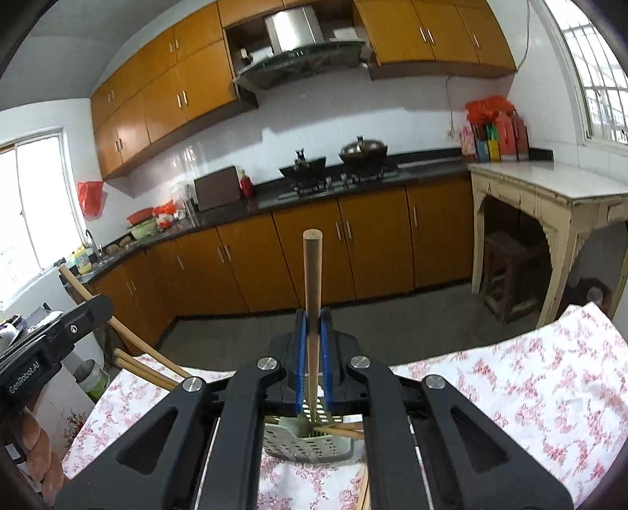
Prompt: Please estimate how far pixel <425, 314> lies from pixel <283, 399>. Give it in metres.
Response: 1.434

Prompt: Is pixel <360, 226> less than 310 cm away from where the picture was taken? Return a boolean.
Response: true

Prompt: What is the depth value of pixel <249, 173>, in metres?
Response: 1.818

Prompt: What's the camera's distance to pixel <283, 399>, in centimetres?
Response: 6.6

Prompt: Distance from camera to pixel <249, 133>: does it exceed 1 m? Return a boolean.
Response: true

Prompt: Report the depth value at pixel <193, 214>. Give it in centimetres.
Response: 192.6

